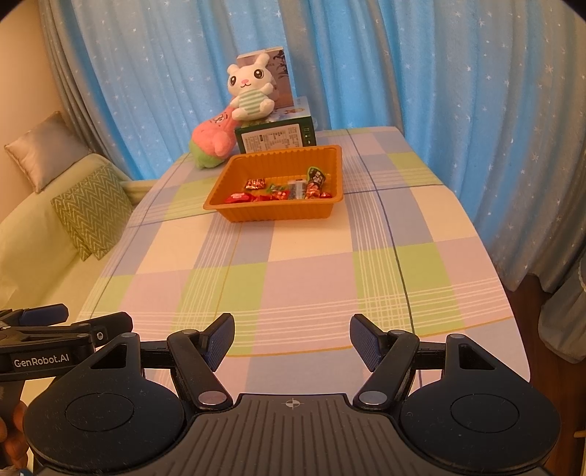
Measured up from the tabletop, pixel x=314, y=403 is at 27 cm.
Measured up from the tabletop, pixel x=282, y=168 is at 3 cm.
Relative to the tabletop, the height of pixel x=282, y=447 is 28 cm.
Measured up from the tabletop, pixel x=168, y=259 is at 0 cm.
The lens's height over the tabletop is 33 cm.
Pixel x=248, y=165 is 5 cm above the tabletop.
